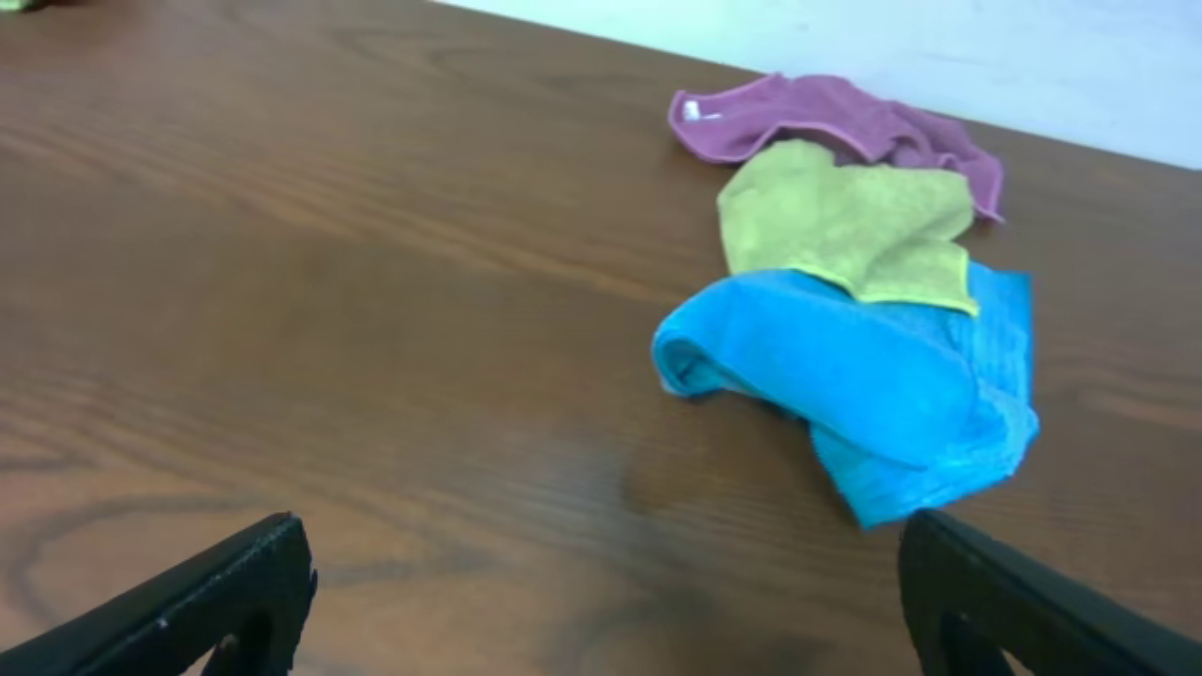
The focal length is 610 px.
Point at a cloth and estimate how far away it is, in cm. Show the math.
Position in the image: (737, 121)
Edge pixels: (675, 98), (999, 165)
Apparent span = sqrt((999 - 675)^2 + (165 - 98)^2) = 331 px
Physical span ≈ 28.0 cm
Distance = focal length * physical span / apparent span = 610 * 28.0 / 331 = 51.6 cm
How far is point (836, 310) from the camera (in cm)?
33.5
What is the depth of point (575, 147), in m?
0.49
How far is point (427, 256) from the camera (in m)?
0.40
